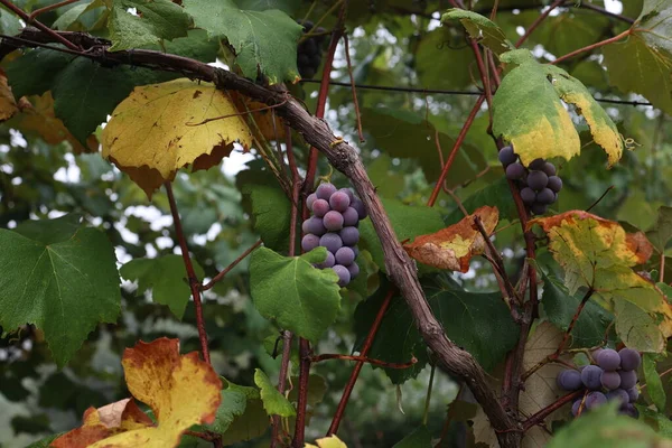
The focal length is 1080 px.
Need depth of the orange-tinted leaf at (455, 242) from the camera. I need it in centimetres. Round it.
103 cm
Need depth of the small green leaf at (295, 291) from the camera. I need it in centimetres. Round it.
96 cm
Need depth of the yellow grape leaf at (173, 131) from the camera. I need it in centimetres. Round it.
111 cm
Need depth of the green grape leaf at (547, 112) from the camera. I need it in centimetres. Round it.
97 cm
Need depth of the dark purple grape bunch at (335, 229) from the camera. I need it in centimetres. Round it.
103 cm
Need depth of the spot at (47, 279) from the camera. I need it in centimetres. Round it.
112 cm
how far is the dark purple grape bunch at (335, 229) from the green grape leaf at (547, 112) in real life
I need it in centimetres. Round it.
23 cm
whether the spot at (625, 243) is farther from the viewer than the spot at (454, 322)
no
